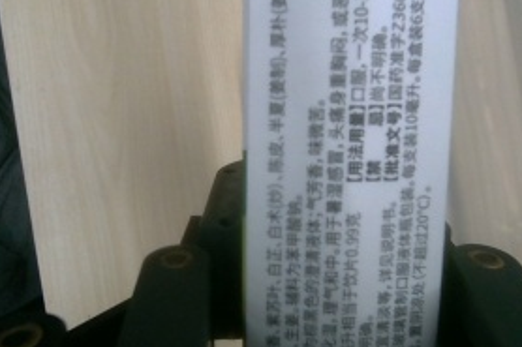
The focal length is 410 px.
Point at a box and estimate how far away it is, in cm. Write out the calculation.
Location: (352, 156)
Edge pixels: (246, 165), (447, 165)
Apparent size = 447 - 246 = 201 px
Actual size ≈ 3.2 cm
Depth = focal length × actual size / apparent size = 410 × 3.2 / 201 = 6.5 cm
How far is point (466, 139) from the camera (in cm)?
31.2
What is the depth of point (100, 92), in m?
0.293
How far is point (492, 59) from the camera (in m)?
0.312
